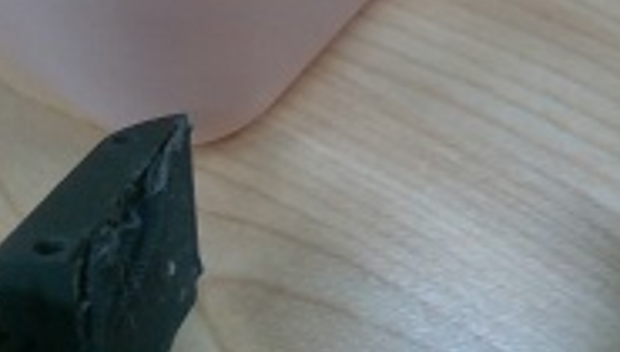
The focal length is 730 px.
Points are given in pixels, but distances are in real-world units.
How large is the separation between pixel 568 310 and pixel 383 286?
28 mm

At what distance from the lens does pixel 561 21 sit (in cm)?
13.3

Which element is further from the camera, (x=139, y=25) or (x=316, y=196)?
(x=316, y=196)

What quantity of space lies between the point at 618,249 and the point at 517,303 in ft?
0.061

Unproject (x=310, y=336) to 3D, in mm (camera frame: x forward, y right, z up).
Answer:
(113, 0, -24)

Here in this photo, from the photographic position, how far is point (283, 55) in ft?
0.404

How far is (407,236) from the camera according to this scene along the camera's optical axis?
0.118 metres

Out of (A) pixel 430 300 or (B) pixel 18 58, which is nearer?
(A) pixel 430 300

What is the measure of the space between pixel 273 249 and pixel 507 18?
0.062 metres

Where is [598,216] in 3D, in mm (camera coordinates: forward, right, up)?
(116, 47, -7)

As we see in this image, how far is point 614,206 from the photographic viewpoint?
0.116m

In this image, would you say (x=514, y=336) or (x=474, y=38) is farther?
(x=474, y=38)

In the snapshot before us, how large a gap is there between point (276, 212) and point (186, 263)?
0.033 m

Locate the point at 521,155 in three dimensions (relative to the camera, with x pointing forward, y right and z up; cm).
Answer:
(12.2, 3.6, 0.3)

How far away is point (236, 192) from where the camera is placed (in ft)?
0.412

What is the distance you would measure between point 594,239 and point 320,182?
46mm

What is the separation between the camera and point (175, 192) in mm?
87

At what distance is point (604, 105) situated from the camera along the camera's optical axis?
12.4cm

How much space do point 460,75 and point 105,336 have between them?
8.3 cm

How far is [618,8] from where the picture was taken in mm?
133

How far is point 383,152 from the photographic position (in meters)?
0.126
